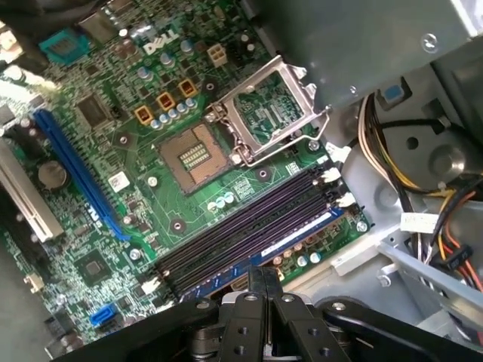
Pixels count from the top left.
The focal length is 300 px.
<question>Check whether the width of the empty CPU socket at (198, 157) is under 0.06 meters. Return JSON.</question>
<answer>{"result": true}</answer>
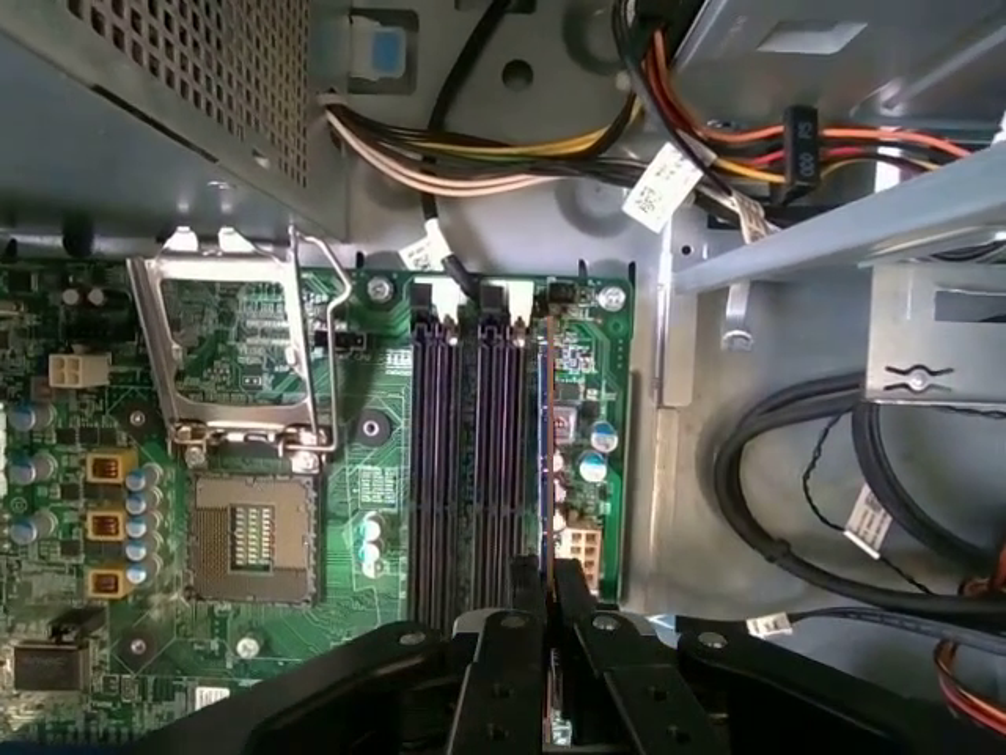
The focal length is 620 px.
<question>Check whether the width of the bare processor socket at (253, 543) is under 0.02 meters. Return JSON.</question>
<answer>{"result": false}</answer>
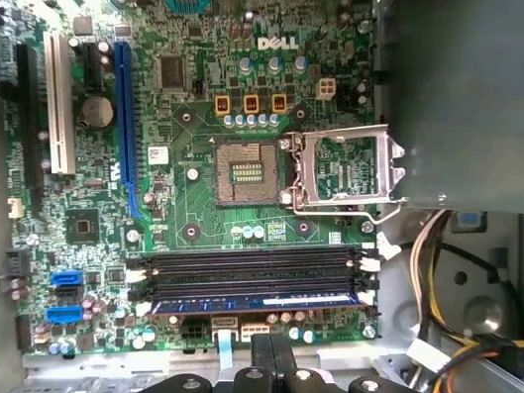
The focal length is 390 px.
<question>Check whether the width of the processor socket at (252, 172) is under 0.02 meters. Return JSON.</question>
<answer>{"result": false}</answer>
